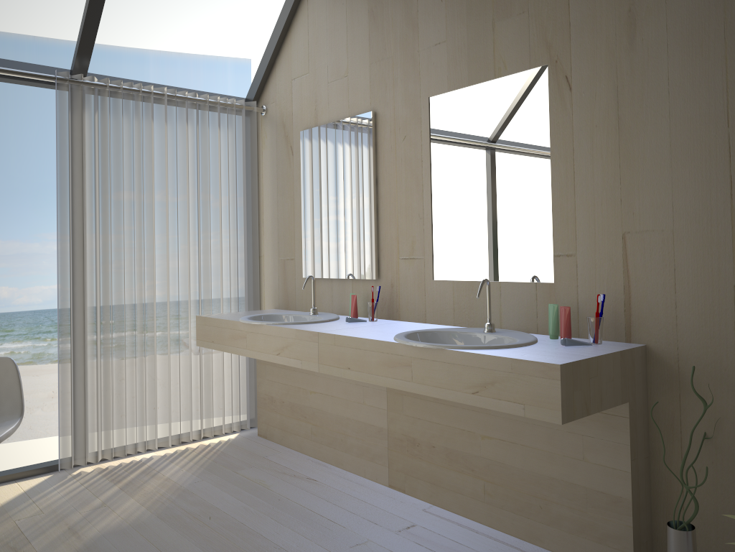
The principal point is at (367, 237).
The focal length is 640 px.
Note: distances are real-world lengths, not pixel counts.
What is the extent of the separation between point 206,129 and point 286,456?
6.47 ft

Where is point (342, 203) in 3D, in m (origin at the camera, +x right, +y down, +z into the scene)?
(-0.14, -0.19, 3.47)

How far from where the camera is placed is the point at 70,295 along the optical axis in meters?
3.31

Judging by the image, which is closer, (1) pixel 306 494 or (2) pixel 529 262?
(2) pixel 529 262

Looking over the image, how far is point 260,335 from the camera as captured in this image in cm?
315

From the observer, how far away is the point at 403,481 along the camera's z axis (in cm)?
295

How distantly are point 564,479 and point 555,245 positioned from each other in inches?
34.1

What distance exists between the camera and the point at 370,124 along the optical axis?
329 cm

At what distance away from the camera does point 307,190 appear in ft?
12.2

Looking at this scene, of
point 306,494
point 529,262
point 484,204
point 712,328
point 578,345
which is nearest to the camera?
point 712,328

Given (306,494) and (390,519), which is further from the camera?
(306,494)

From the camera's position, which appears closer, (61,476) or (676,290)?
(676,290)

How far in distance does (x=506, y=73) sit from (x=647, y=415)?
4.71ft

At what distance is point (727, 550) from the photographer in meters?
2.01

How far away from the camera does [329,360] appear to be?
272cm

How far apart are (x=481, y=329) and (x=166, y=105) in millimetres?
2255

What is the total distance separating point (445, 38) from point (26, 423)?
12.4 meters

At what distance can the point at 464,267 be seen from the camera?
2.84m

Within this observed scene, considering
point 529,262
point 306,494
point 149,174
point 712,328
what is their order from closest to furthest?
point 712,328 → point 529,262 → point 306,494 → point 149,174

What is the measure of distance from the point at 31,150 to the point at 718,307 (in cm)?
1305

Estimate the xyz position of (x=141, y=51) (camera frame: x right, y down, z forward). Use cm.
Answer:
(-477, -392, 1338)

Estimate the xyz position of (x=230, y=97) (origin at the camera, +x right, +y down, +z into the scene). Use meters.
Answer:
(-0.89, -0.91, 4.14)

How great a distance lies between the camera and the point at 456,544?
242 cm
